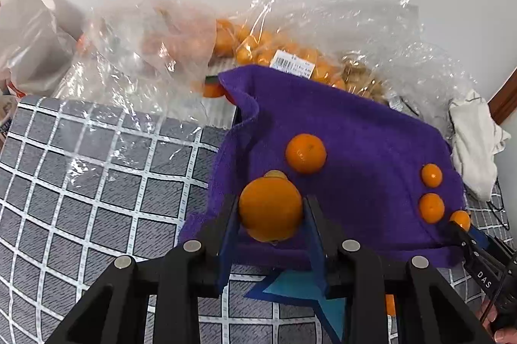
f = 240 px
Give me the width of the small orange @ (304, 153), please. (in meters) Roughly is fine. 0.04 meters
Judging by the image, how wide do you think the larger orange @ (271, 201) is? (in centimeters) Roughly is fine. 3 centimeters
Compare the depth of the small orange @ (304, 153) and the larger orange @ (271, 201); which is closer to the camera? the larger orange
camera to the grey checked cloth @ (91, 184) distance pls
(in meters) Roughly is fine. 0.17 meters
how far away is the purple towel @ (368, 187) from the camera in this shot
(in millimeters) 255 millimeters
